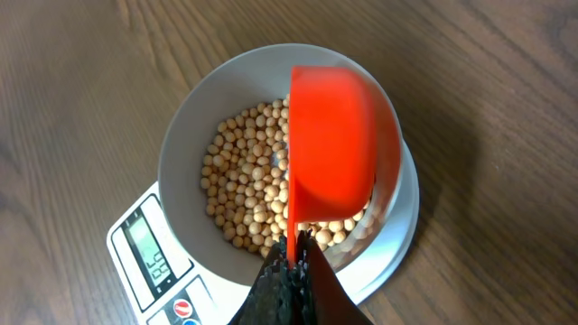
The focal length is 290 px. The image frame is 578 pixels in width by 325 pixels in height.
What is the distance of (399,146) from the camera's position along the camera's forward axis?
120 mm

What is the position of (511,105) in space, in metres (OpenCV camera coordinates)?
(0.149, -0.037, 0.191)

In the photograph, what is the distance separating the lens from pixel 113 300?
23.2 cm

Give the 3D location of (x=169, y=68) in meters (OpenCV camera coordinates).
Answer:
(-0.114, -0.091, 0.286)

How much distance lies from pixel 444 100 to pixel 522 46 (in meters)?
0.06

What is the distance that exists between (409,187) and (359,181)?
0.257 ft

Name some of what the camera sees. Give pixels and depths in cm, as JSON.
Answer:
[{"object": "beans", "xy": [242, 184], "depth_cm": 17.4}, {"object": "red scoop", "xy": [342, 145], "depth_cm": 9.3}, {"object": "bowl", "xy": [181, 135], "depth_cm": 16.2}]

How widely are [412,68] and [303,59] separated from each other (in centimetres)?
11.0

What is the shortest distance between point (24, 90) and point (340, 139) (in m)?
0.41

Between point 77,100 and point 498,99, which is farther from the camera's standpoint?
point 77,100

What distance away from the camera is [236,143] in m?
0.18

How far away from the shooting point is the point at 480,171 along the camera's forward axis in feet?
0.61

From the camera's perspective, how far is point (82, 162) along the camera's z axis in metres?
0.28

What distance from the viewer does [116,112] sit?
289 mm

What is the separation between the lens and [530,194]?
0.17 metres

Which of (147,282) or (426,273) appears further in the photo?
(147,282)

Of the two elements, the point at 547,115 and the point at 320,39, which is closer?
the point at 547,115

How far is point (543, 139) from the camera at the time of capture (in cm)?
18.1
